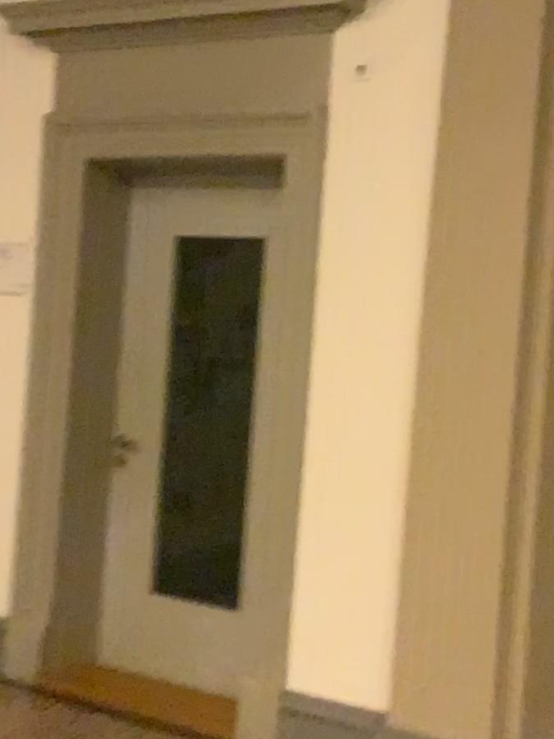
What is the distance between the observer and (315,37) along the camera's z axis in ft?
15.4

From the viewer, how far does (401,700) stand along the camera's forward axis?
14.6 ft

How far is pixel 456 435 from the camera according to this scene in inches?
169

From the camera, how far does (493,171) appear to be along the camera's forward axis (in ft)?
13.7

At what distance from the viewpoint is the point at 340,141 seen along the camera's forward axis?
15.1 feet

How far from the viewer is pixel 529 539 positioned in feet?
13.7

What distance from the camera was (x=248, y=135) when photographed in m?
4.90

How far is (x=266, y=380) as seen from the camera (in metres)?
4.91

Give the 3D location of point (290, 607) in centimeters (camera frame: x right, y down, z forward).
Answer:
(5, 86, 472)

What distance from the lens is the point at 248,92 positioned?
4.89 metres

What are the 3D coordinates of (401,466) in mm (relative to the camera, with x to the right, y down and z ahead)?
(429, 333, 4489)
